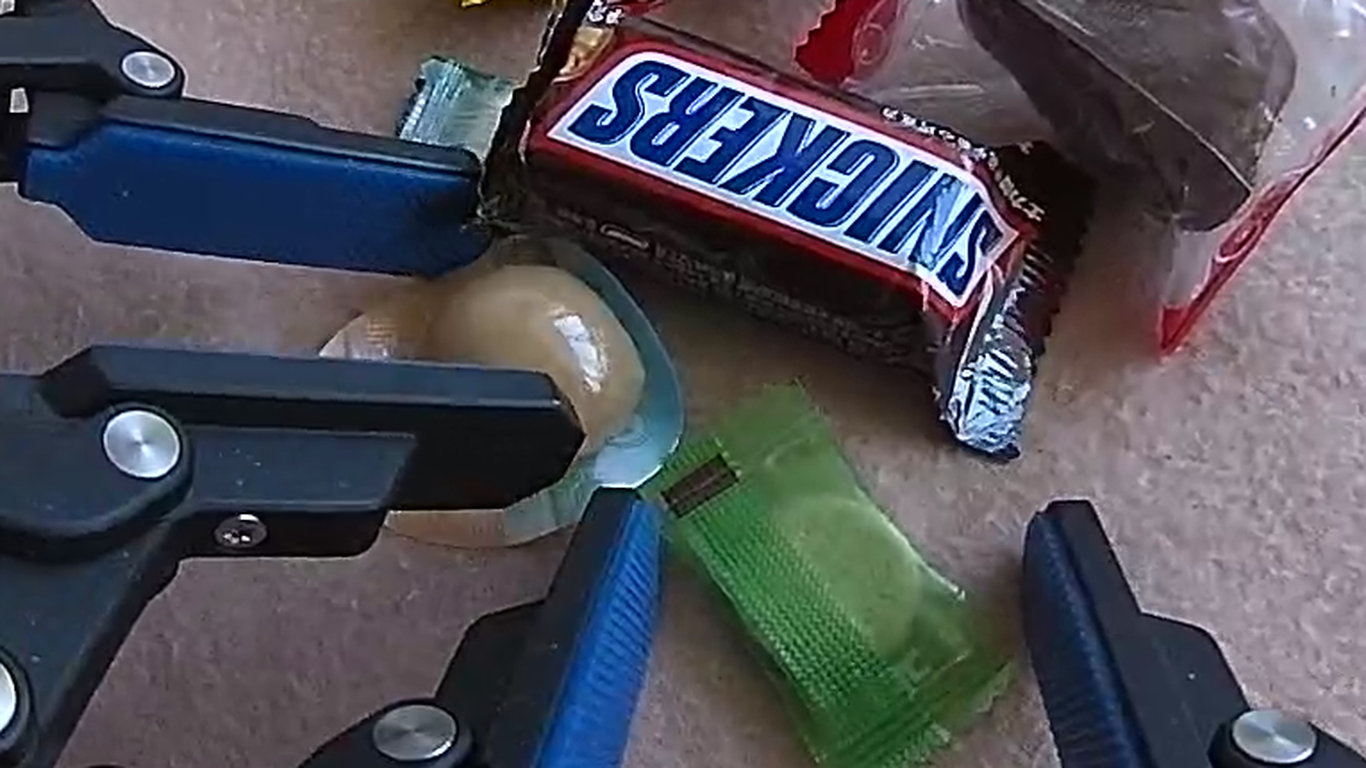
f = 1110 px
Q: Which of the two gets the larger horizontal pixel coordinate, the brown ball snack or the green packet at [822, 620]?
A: the green packet
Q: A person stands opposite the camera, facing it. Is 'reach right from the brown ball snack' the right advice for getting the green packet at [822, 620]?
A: no
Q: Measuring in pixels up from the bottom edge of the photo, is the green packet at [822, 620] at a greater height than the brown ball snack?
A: no
